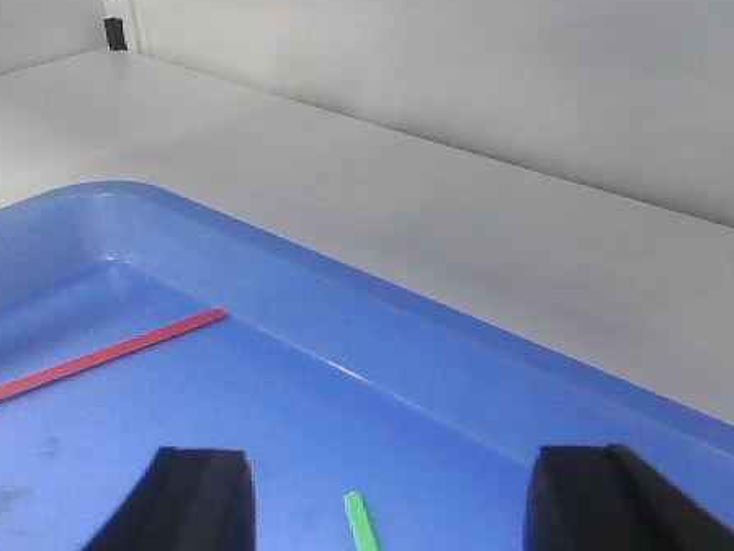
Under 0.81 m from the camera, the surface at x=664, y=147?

yes

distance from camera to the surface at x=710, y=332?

approximately 0.315 m

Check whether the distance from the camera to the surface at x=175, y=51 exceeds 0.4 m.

yes

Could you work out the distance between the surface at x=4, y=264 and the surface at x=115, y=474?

approximately 0.125 m

